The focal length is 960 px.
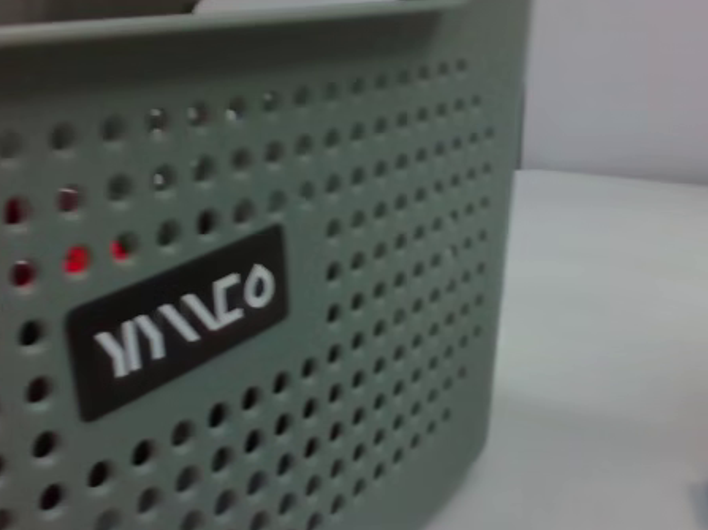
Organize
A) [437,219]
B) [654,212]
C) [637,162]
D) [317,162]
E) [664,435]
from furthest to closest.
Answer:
1. [637,162]
2. [654,212]
3. [664,435]
4. [437,219]
5. [317,162]

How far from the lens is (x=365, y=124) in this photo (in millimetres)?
223

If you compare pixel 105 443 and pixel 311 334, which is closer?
pixel 105 443

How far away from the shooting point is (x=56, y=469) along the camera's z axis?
6.46 inches

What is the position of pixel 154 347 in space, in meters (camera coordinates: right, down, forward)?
(-0.037, 0.015, 0.177)

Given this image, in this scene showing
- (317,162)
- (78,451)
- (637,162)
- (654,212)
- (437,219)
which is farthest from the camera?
(637,162)

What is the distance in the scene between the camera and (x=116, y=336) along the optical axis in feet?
0.556

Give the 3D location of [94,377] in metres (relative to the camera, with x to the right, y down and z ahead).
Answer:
(-0.046, 0.020, 0.167)

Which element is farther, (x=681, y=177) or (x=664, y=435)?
(x=681, y=177)

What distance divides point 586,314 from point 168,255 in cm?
35.3

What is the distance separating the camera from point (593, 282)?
1.783 ft

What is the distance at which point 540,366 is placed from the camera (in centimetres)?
42.9

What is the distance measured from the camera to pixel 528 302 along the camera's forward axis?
51.2cm

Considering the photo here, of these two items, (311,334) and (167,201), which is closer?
(167,201)

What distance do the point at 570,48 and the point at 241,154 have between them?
0.671m

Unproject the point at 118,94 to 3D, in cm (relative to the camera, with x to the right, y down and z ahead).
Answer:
(-3.9, -2.9, 16.1)

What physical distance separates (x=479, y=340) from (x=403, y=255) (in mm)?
65

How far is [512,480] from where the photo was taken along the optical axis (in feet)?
1.093

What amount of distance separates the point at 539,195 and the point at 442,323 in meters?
0.494

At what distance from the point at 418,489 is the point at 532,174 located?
1.880ft

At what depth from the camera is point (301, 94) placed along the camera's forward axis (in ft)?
0.660

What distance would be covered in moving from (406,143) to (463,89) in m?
0.031

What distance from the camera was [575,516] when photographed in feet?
1.020
